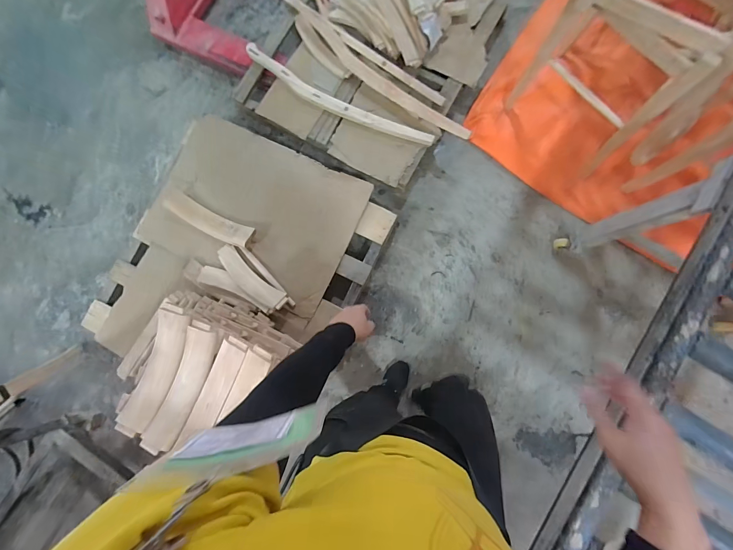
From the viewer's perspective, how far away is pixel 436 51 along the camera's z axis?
4.742 ft

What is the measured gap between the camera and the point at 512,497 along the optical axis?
3.897ft

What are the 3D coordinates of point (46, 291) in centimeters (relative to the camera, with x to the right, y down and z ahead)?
(-147.9, 7.4, 150.9)

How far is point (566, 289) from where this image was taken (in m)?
1.343

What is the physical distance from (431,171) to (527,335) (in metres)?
0.809

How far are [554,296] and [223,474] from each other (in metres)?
1.461

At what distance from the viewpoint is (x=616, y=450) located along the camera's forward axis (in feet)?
1.144

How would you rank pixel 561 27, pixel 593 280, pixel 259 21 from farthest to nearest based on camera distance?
1. pixel 259 21
2. pixel 593 280
3. pixel 561 27

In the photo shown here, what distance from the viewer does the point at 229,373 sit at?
92.0cm

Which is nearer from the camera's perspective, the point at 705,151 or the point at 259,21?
the point at 705,151

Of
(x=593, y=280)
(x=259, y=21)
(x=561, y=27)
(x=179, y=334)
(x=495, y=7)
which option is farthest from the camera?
(x=259, y=21)

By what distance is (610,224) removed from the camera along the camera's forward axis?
1.177 m

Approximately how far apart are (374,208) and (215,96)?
0.956 meters

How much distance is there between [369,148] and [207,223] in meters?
0.755

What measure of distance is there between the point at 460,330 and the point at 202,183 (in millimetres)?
1254

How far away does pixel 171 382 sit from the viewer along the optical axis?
3.147 feet

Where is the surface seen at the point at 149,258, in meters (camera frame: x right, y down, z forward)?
(-0.913, -0.070, 1.372)

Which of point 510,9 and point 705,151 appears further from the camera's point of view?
point 510,9

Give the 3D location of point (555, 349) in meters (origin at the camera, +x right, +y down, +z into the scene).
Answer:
(0.765, 0.300, 1.319)

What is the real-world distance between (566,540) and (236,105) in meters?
1.928

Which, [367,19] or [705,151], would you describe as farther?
[367,19]

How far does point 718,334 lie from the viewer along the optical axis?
4.093 ft

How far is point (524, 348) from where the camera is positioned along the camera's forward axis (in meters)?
1.311
